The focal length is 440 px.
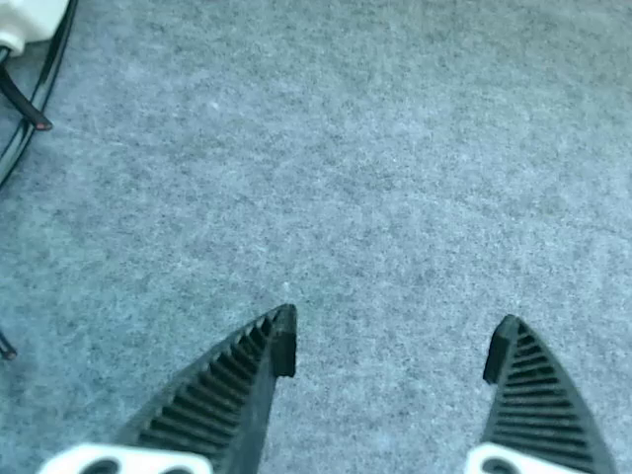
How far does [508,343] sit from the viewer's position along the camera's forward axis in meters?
0.110

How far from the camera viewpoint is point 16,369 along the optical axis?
5.36 inches

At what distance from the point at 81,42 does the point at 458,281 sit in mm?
185

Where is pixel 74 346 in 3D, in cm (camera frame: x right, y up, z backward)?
(-8.0, -3.4, -14.2)

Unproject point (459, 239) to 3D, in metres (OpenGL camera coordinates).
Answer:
(0.057, -0.001, -0.191)

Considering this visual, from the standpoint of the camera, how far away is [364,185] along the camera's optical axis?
0.191m

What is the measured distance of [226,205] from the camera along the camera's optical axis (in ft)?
0.566

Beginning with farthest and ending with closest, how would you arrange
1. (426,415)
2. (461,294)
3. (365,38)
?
(365,38) → (461,294) → (426,415)

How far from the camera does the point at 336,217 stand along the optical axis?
0.595 ft

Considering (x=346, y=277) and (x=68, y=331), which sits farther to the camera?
(x=346, y=277)

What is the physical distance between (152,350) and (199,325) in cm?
1.7

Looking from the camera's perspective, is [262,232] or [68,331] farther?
[262,232]

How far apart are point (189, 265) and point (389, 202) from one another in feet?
0.280

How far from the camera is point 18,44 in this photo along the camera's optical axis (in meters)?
0.167

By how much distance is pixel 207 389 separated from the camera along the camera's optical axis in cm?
9.3

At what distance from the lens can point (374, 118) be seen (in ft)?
0.674

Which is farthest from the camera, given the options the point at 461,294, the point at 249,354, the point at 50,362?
the point at 461,294

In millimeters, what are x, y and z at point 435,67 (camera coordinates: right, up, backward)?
(55, 87, -227)

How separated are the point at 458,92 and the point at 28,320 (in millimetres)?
206

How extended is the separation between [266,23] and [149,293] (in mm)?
139

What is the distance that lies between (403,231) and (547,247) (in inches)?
2.71

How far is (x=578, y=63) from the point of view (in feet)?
0.835

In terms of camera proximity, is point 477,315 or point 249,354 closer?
point 249,354
